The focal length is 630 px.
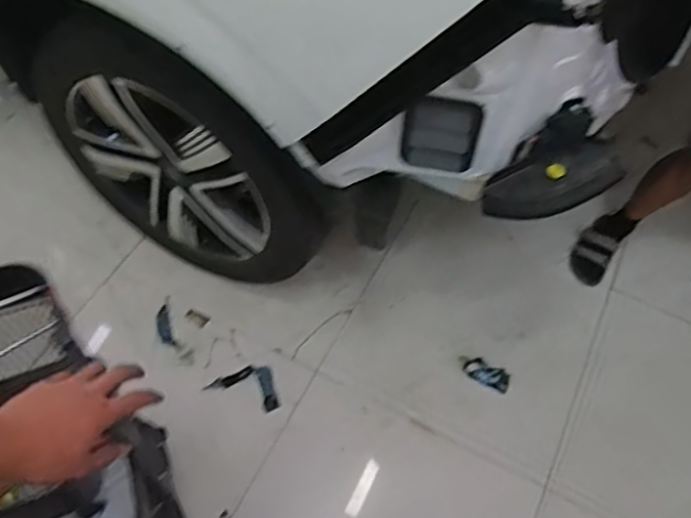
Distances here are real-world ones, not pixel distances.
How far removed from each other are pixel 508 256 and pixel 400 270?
29.3 centimetres

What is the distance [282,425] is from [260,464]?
101 mm

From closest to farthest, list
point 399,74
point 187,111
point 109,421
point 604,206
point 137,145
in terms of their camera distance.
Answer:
point 109,421 < point 399,74 < point 187,111 < point 137,145 < point 604,206

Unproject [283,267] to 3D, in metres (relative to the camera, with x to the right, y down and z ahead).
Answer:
(-0.143, 0.019, 1.476)

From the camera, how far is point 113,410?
627mm

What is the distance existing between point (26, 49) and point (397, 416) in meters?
1.14

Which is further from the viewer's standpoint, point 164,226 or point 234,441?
point 164,226

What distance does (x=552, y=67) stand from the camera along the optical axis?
87.5 cm

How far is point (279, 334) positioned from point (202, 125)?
0.59 m

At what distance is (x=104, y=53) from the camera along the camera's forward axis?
1.29 m

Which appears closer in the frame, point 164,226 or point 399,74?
point 399,74

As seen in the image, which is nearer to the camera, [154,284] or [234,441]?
[234,441]

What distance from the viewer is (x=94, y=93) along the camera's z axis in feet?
4.36

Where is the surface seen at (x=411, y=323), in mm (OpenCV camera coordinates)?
(171, 167, 1604)

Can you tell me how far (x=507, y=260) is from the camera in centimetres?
166.1

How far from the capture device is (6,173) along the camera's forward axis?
1.88m

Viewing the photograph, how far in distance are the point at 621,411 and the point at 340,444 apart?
2.473 ft

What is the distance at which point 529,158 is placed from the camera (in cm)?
98.7

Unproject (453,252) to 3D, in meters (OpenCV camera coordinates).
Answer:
(0.290, -0.017, 1.665)

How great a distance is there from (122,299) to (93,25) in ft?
2.32

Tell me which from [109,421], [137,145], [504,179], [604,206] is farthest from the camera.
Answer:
[604,206]

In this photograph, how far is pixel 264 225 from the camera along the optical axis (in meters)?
1.39

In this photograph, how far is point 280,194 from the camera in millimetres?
1309
